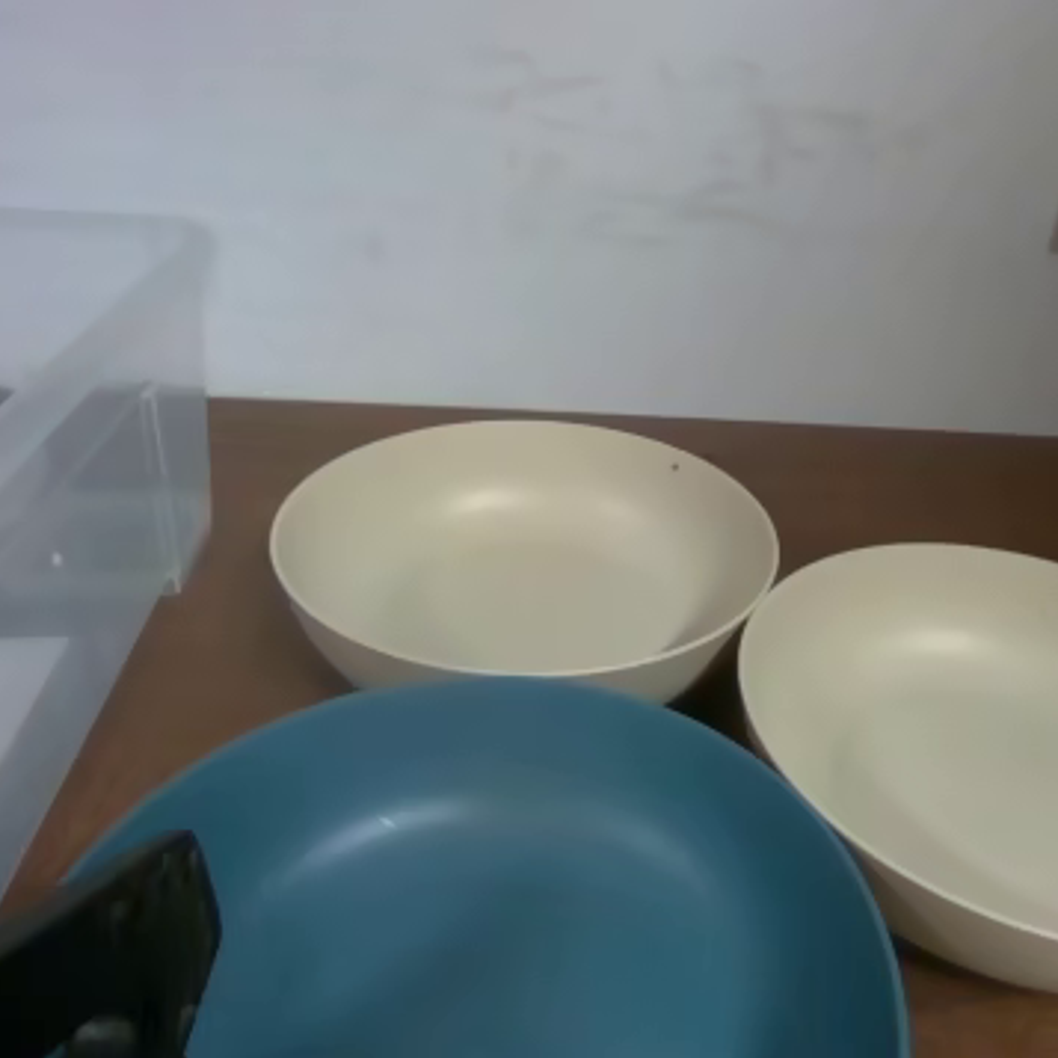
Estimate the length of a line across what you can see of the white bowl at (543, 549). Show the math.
True span ≈ 19.8 cm
Edge pixels: (270, 545), (773, 570)
Span in the image = √((773 - 270)² + (570 - 545)²) = 504 px
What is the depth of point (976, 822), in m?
0.339
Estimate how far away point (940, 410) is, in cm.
65.1
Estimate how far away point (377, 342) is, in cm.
58.7
